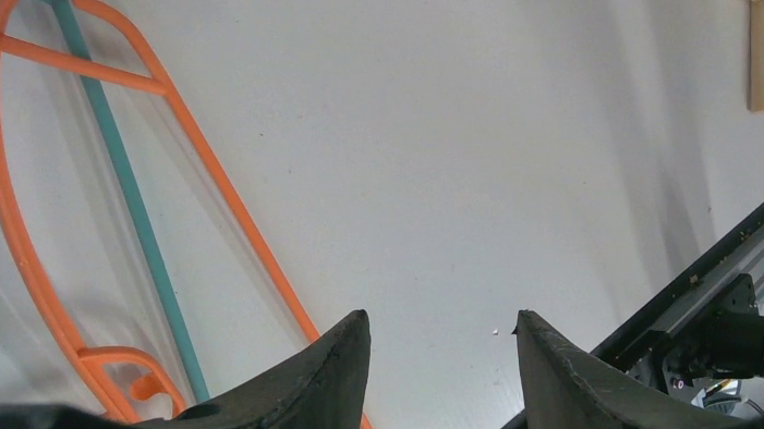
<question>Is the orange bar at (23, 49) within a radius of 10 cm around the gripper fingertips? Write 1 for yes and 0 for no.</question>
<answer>0</answer>
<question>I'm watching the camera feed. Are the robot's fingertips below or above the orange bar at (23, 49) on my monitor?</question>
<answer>below</answer>
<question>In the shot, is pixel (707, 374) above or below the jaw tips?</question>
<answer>below</answer>
